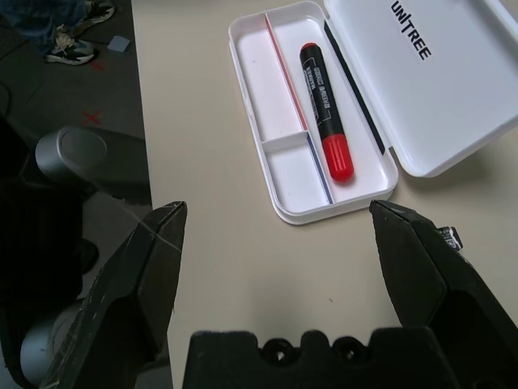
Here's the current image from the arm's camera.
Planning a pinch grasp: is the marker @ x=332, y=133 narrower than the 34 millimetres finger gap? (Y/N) Y
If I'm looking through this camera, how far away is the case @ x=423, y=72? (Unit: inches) 7.8 inches
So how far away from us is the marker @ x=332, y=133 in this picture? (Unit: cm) 22.5 centimetres
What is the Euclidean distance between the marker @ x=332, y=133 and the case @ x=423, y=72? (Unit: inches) 2.6 inches
